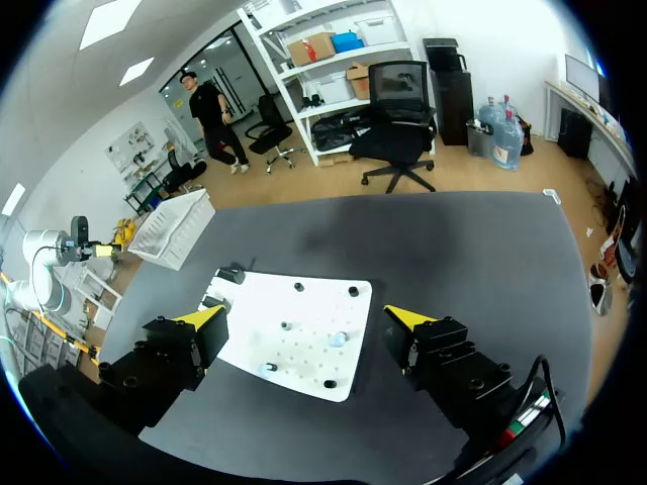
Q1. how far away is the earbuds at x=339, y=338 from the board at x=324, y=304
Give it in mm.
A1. Approx. 55 mm

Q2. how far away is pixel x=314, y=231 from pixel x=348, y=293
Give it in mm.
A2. Approx. 143 mm

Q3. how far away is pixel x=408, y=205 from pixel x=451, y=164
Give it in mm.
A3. Approx. 1539 mm

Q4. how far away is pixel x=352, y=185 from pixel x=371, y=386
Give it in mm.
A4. Approx. 1627 mm

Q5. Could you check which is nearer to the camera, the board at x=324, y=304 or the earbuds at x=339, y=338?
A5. The earbuds

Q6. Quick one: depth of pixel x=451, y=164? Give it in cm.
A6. Approx. 140.7 cm

